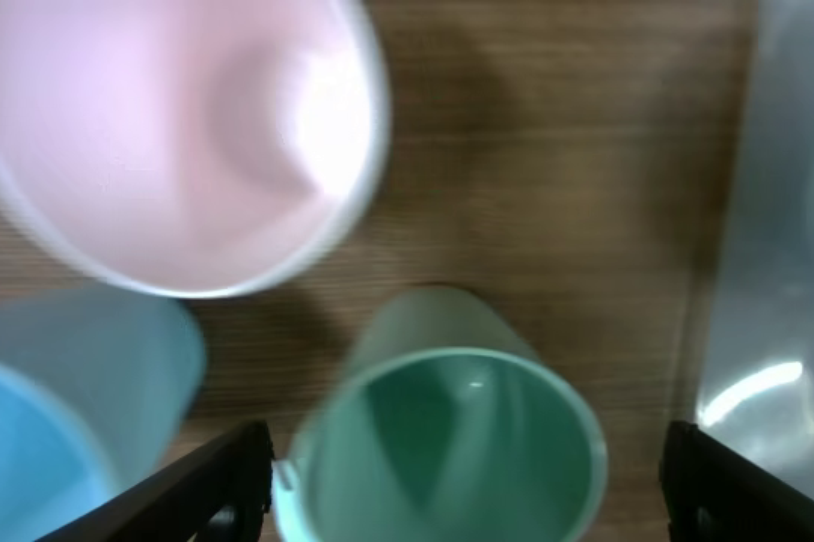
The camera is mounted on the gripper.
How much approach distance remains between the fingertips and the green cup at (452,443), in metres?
0.07 m
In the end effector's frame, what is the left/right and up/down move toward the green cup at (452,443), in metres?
left 0.01 m; down 0.07 m
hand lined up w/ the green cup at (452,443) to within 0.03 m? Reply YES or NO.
NO
